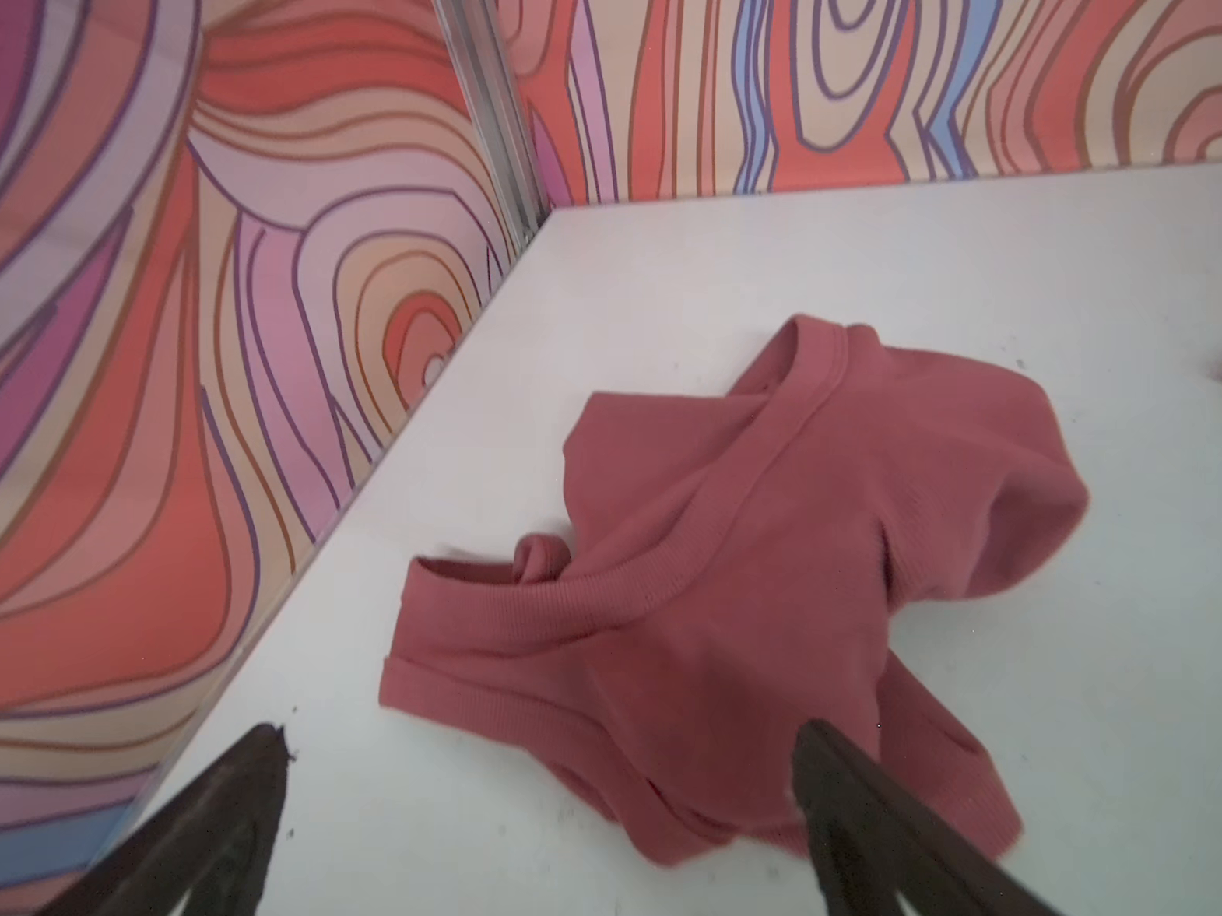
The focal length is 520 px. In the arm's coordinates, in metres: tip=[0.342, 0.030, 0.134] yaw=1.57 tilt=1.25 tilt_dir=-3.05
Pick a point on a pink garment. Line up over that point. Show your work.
Pink garment: at (872, 481)
Spot straight below the gripper: (627, 874)
Gap right in the image: about 0.094 m
Gap up in the image: about 0.072 m
Image right, in the arm's axes = (cos(yaw), sin(yaw)) = (cos(1.57), sin(1.57)) = (0.001, 1.000)
Image up, in the arm's axes = (-sin(yaw), cos(yaw)) = (-1.000, 0.001)
Move = gap right * image right + gap up * image up = 0.094 * (0.001, 1.000) + 0.072 * (-1.000, 0.001) = (-0.072, 0.094) m
New position = tip + move = (0.342, 0.030) + (-0.072, 0.094) = (0.270, 0.124) m
Length of the move = sqrt((-0.072)^2 + 0.094^2) = 0.118 m
Lined up before moving (within 0.02 m)? 0.118 >= 0.02, so no
